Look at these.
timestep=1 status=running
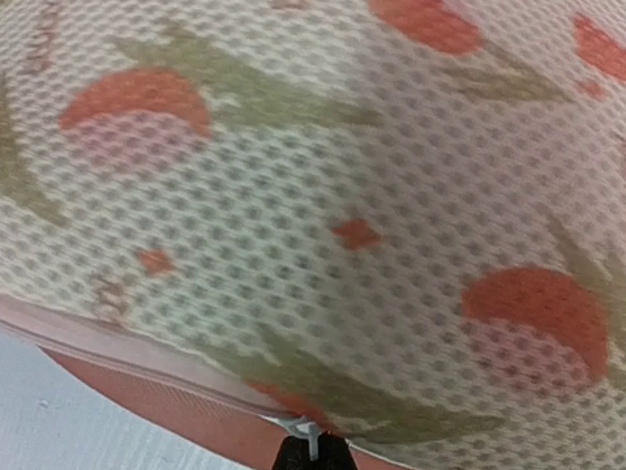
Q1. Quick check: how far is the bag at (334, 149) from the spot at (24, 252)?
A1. 2.9 in

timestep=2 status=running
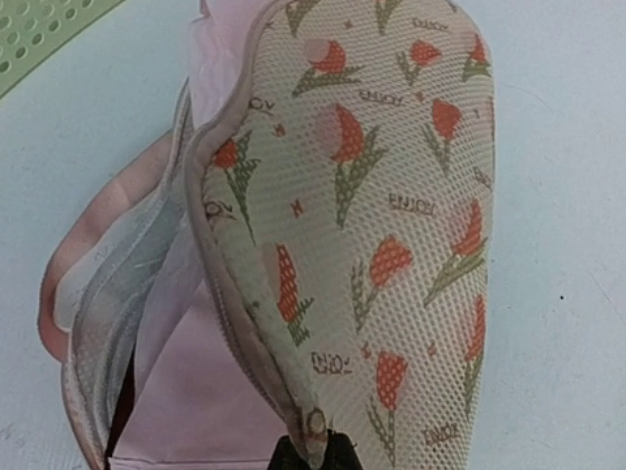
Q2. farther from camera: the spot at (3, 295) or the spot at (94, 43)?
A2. The spot at (94, 43)

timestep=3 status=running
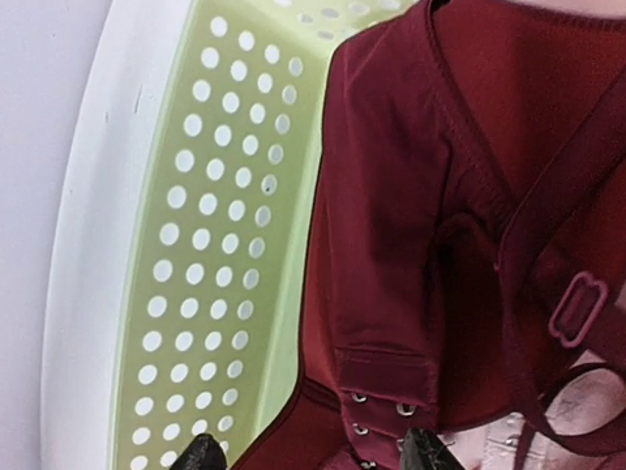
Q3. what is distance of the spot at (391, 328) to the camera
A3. 4.8 in

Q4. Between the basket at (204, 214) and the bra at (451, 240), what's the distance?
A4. 4.1 in

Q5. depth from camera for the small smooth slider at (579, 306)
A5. 3.3 in

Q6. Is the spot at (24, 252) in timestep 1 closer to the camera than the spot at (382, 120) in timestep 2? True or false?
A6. True

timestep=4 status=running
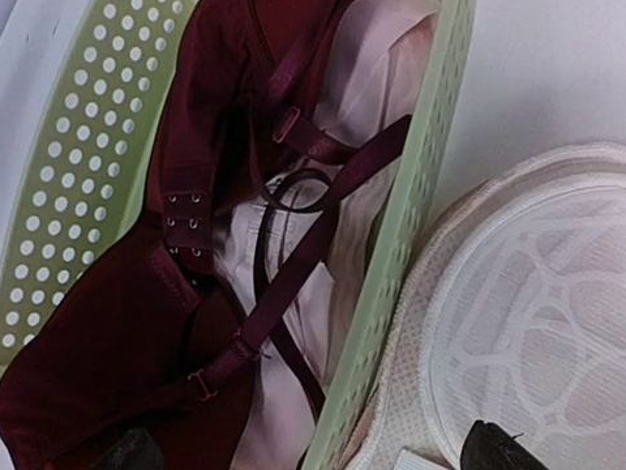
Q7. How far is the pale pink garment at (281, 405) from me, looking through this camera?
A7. 7.5 in

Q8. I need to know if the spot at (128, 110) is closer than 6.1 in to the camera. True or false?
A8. False

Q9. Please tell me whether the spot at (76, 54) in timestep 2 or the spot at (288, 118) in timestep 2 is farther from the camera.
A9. The spot at (76, 54) in timestep 2

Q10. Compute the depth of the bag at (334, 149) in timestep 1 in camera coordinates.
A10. 3.6 in

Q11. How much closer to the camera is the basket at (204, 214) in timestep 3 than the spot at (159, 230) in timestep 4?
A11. 1.5 in

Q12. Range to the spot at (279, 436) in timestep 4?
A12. 7.4 in

